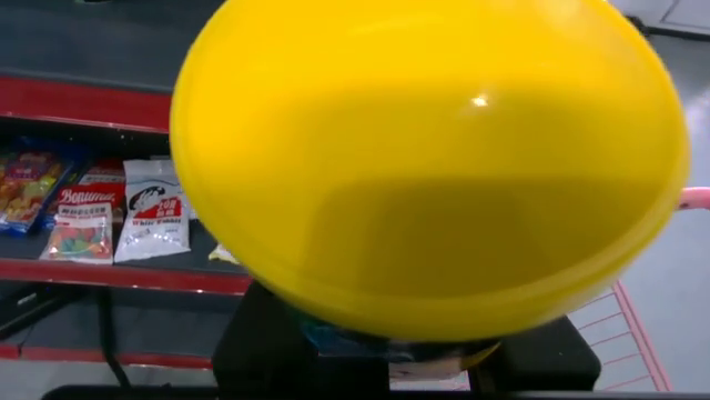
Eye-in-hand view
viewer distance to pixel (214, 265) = 71 cm
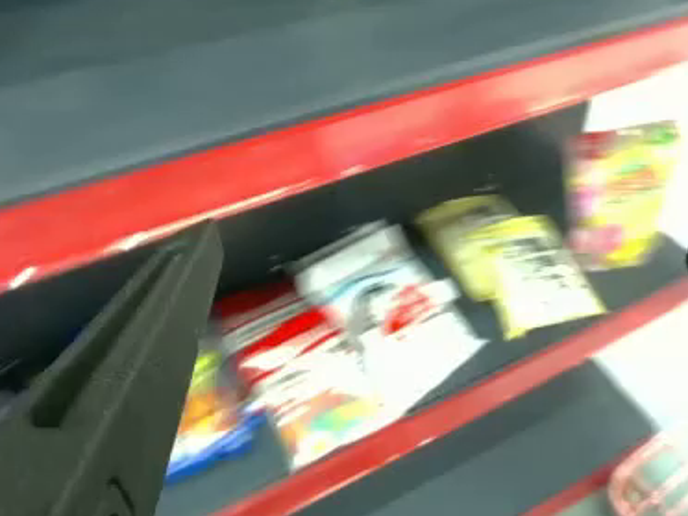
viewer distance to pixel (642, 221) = 78 cm
